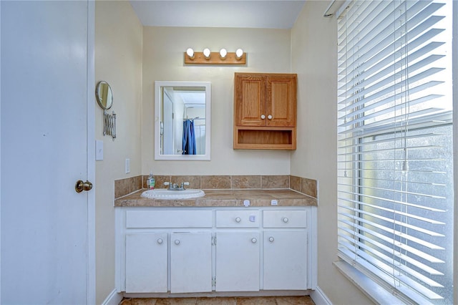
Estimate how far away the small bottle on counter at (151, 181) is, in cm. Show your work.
Edges: (150, 172), (150, 189)
Physical span ≈ 16.4 cm
Span in pixels = 189 - 172 = 17 px
Focal length ≈ 220 px
Distance from the camera = focal length * physical span / span in pixels = 220 * 16.4 / 17 = 212.2 cm
